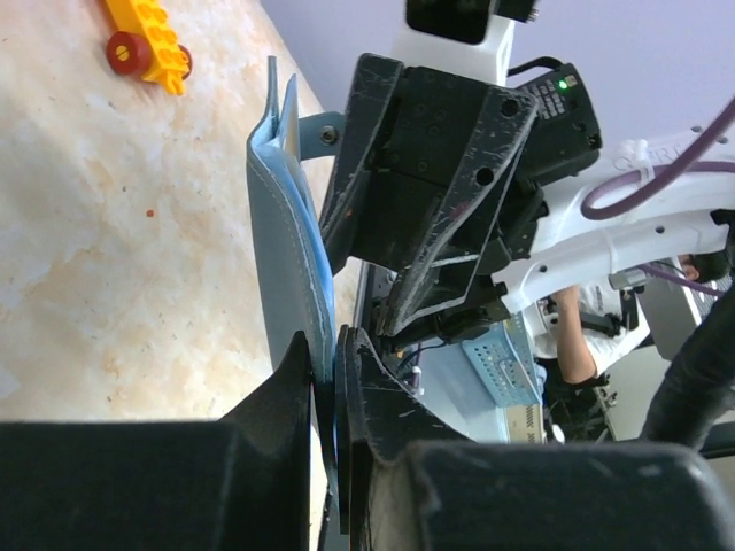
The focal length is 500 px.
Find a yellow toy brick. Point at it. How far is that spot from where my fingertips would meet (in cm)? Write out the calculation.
Where the fingertips would meet: pixel (333, 340), depth ≈ 14.9 cm
Yellow toy brick: pixel (147, 54), depth ≈ 32.9 cm
Ahead = object depth - fingertip depth = 32.9 - 14.9 = 18.0 cm
Right of the fingertips ≈ -12.4 cm
Down from the fingertips ≈ -16.7 cm
Distance = √(ahead² + right² + down²) = √(18.0² + (-12.4)² + (-16.7)²) = 27.5 cm
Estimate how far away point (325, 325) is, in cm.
12.6
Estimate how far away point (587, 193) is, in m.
0.359
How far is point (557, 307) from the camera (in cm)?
142.4
